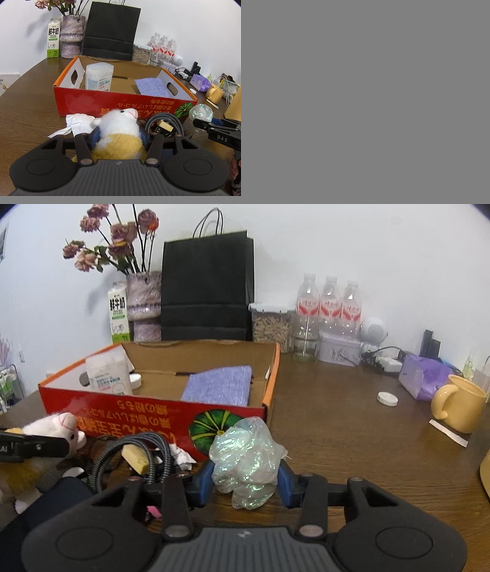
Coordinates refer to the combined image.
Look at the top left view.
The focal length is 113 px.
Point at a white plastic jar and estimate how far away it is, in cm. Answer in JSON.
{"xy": [98, 76], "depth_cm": 23.7}
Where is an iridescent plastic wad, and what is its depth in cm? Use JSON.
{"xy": [200, 112], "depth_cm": 20.8}
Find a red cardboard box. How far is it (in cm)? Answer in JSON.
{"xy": [105, 102], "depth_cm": 19.7}
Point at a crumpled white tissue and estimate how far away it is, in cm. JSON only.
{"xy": [77, 125], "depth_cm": 17.3}
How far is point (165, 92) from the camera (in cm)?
32.2
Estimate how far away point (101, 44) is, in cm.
51.8
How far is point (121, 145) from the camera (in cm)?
9.8
